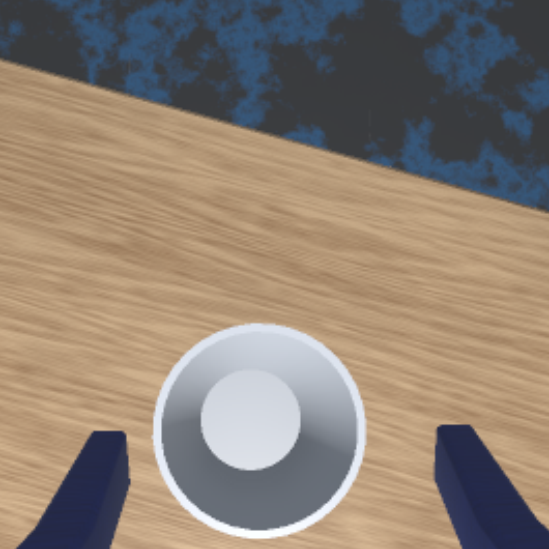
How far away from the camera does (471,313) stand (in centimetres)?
39.2

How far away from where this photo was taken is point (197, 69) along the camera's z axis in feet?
4.278

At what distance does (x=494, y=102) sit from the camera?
4.357 feet

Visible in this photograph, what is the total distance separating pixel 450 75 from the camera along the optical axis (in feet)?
4.363

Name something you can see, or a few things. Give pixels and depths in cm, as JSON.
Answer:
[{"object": "cup", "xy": [259, 431], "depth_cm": 37.3}]

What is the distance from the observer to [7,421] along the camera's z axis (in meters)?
0.370
